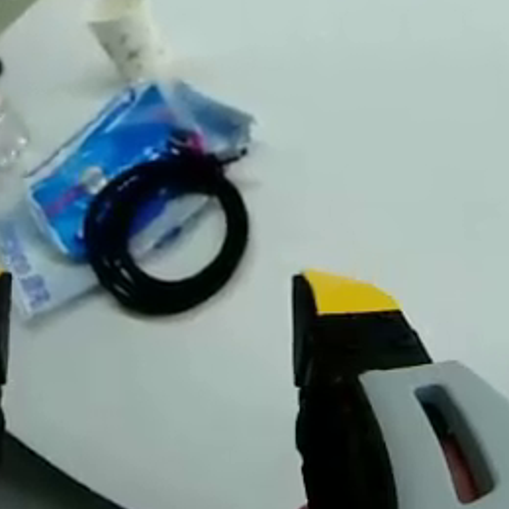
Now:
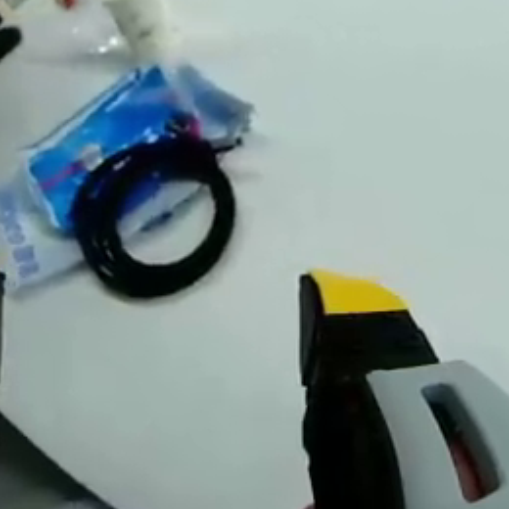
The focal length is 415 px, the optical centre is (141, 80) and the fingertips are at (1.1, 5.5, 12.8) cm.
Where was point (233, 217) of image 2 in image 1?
[246, 229]
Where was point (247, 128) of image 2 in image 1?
[249, 138]
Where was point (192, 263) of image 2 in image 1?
[208, 277]
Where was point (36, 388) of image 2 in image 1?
[53, 411]
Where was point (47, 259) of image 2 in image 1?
[58, 286]
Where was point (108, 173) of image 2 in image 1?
[113, 194]
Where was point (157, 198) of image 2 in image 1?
[166, 215]
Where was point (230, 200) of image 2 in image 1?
[242, 212]
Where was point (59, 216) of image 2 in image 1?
[66, 241]
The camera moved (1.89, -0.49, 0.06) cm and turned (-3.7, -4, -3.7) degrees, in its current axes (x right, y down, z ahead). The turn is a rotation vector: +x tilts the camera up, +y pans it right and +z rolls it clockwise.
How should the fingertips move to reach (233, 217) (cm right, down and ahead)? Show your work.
In image 1: (246, 229)
Lens distortion: significant, but it mostly cancels in the depth
With the camera's turn undone = (246, 229) rotated by (3.7, 4, 3.7) degrees = (266, 209)
Shift in x = 266 - 233 = 33 px
Pixels from centre = 266 - 141 = 125 px
Depth = (focal length * move right - pixels from centre * move ahead) / shift = (415 * 1.89 - 125 * 0.06) / 33 = (784.35 - 7.5) / 33 = 776.85 / 33 = 23.5 cm
Right of the camera ~ 5.5 cm
Down from the camera ~ 8.2 cm
Offset = (right, down, depth) - fingertips = (5.5, 8.2, 23.5) - (1.1, 5.5, 12.8) = (4.4, 2.7, 10.7) cm
Between the fingers? no
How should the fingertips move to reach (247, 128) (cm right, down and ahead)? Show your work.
In image 1: (249, 138)
Lens distortion: small
With the camera's turn undone = (249, 138) rotated by (3.7, 4, 3.7) degrees = (276, 120)
Shift in x = 276 - 247 = 29 px
Pixels from centre = 276 - 141 = 135 px
Depth = (focal length * move right - pixels from centre * move ahead) / shift = (415 * 1.89 - 135 * 0.06) / 29 = (784.35 - 8.1) / 29 = 776.25 / 29 = 26.8 cm
Right of the camera ~ 7.0 cm
Down from the camera ~ 3.2 cm
Offset = (right, down, depth) - fingertips = (7.0, 3.2, 26.8) - (1.1, 5.5, 12.8) = (5.9, -2.3, 14.0) cm
Between the fingers? no
